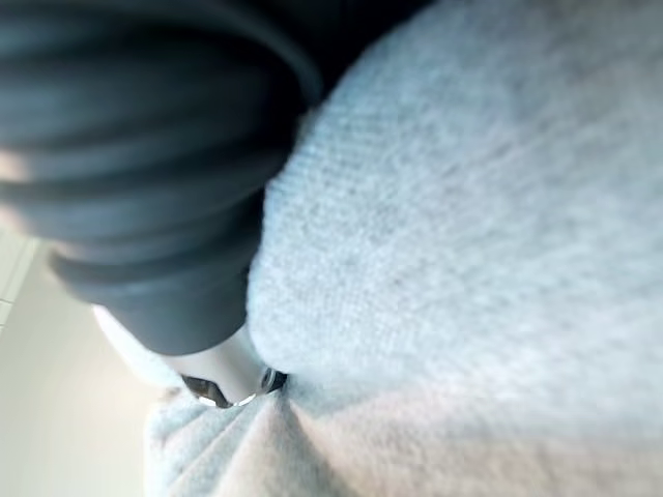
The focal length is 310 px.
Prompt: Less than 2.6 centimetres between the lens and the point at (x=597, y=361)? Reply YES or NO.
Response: NO

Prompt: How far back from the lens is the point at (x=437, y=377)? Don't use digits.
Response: six centimetres

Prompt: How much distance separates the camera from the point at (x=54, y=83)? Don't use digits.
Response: four centimetres

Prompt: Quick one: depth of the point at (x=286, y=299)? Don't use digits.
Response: seven centimetres

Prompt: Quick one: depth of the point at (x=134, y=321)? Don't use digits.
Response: seven centimetres

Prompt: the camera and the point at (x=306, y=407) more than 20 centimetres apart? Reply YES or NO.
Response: NO

